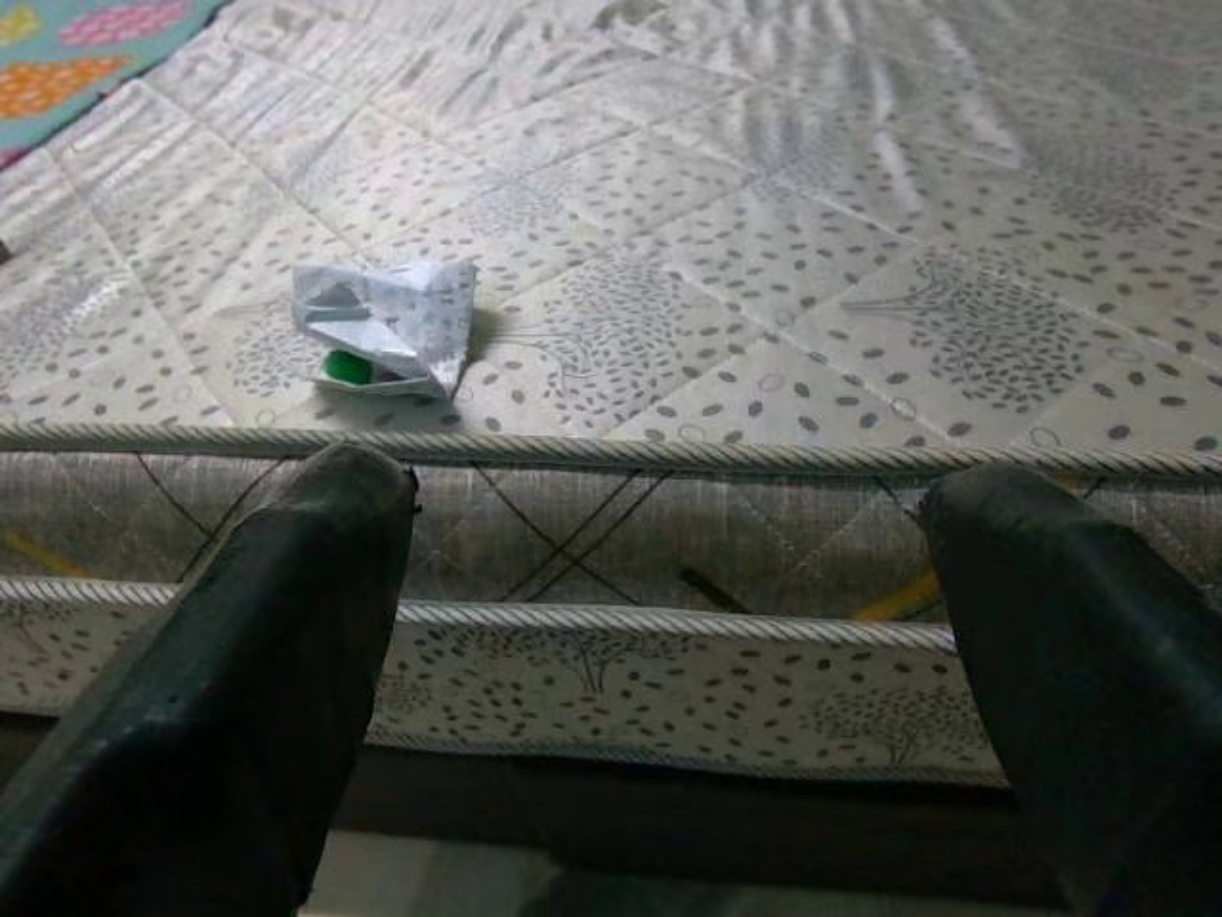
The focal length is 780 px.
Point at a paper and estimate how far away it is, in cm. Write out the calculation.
Location: (401, 316)
Endpoints: (295, 321), (469, 331)
Size in pixels = sqrt((469 - 295)^2 + (331 - 321)^2) = 174 px
Physical size: about 6.9 cm
Depth = focal length * physical size / size in pixels = 780 * 6.9 / 174 = 30.9 cm
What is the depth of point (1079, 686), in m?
0.07
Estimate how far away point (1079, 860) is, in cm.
7.1
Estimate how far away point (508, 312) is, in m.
0.35
